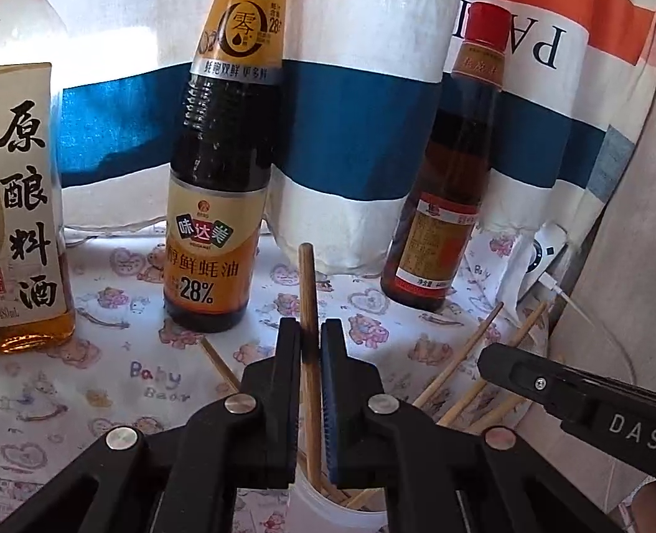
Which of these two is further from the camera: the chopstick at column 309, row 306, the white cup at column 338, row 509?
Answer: the white cup
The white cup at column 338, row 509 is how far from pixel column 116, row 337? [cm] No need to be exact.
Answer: roughly 17 cm
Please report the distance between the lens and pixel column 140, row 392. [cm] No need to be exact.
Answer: roughly 20 cm
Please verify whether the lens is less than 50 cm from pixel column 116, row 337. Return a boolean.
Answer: true
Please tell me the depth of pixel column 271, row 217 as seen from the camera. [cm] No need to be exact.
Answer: roughly 23 cm
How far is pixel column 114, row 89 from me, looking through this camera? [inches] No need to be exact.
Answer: roughly 7 in
